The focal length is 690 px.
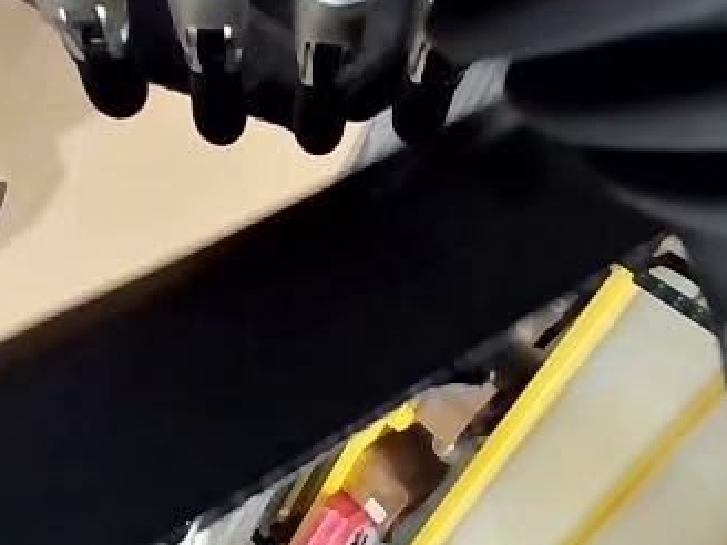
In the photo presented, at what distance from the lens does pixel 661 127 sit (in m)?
0.066

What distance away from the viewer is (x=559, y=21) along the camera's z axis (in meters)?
0.062

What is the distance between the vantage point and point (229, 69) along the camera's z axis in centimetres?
15.5

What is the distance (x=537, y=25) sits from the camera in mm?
65

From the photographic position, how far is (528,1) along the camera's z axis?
64 mm

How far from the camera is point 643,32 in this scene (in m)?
0.063

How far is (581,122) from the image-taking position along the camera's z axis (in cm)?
7.6

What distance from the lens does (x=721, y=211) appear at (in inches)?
3.33
